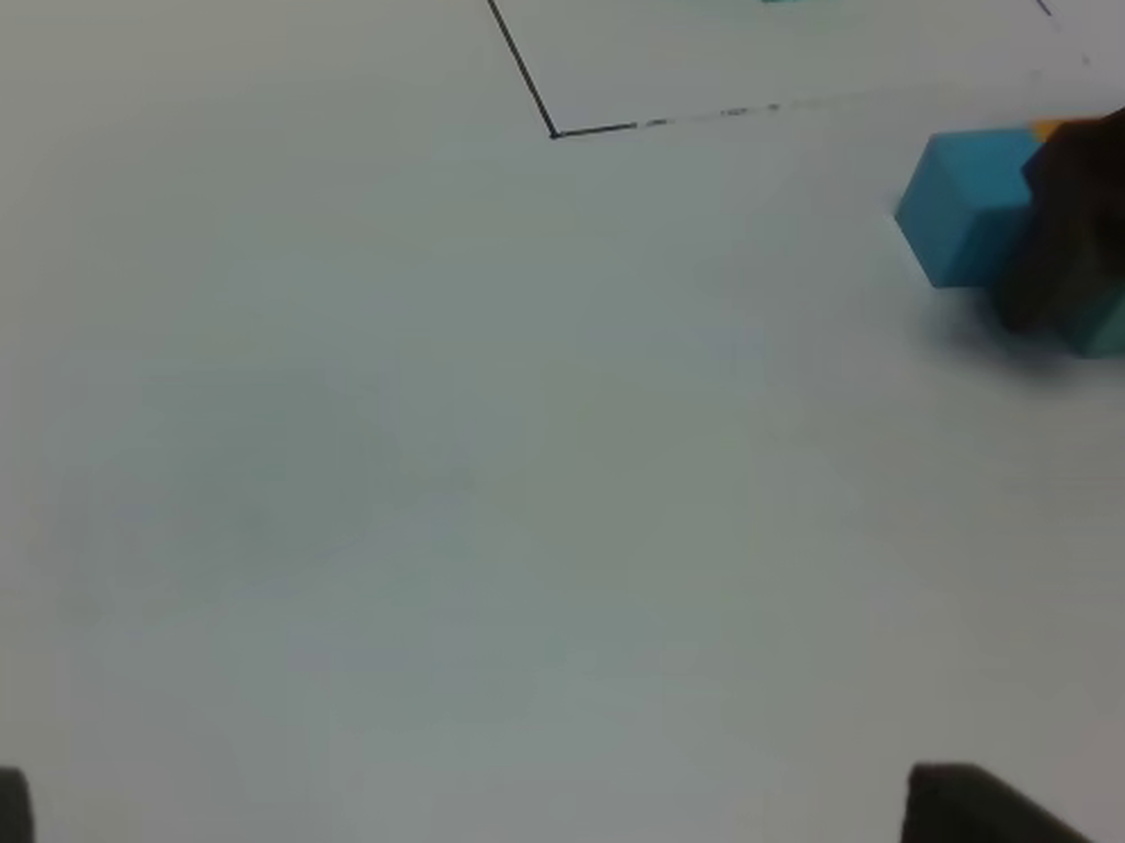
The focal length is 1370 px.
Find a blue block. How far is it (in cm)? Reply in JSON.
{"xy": [965, 209], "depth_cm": 46.8}
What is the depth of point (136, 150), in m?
0.51
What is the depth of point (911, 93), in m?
0.56
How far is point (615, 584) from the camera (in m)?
0.40
